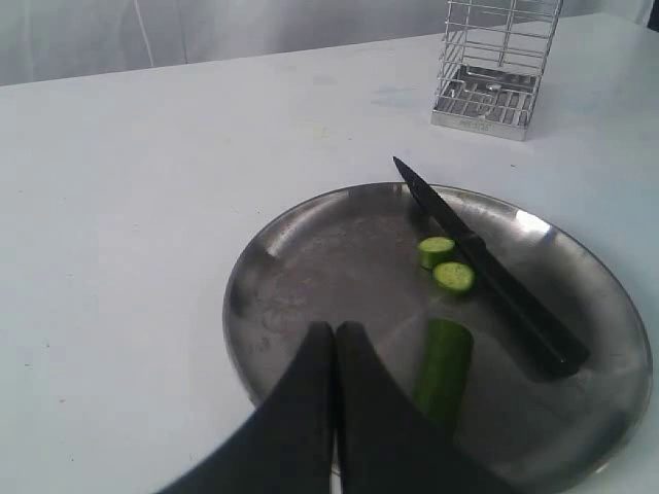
If you measured straight from the spot at pixel (386, 469) to the spot at pixel (71, 169) with a ruler, what would you get?
[a] 1020mm
[b] 484mm
[b]
If you measured straight from the spot at pixel (343, 298) to the spot at pixel (495, 161) with a ruler, what would you get?
[a] 246mm
[b] 467mm
[a]
If you measured straight from the spot at pixel (421, 173) to the spot at pixel (45, 94) with a ruler, what would you get?
[a] 2806mm
[b] 461mm
[c] 842mm
[d] 1537mm
[b]
Let me know the depth of the spot at pixel (72, 225).
[a] 275mm
[b] 187mm
[c] 128mm
[d] 403mm
[d]
What depth would a depth sensor at the camera report for the spot at pixel (386, 469)?
[a] 133mm
[b] 63mm
[b]
Is the spot at pixel (343, 298) in excess of 100mm from the lens?
[a] No
[b] Yes
[b]
